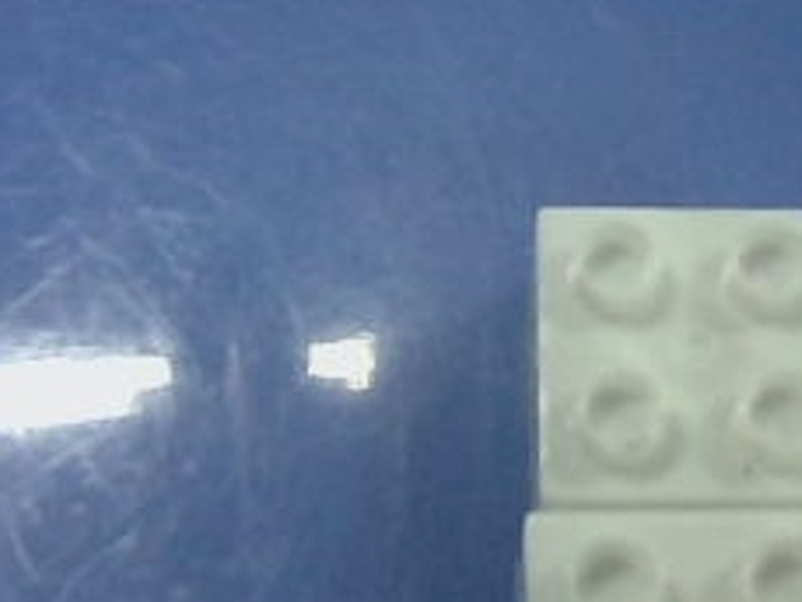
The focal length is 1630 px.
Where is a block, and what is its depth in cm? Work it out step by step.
Position in the image: (691, 355)
Endpoints: (698, 211), (698, 505)
Apparent size = 505 − 211 = 294 px
True size ≈ 3.1 cm
Depth = focal length × true size / apparent size = 1630 × 3.1 / 294 = 17.2 cm
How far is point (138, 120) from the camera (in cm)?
19.8
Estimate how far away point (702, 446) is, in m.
0.16
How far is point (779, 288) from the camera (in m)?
0.17
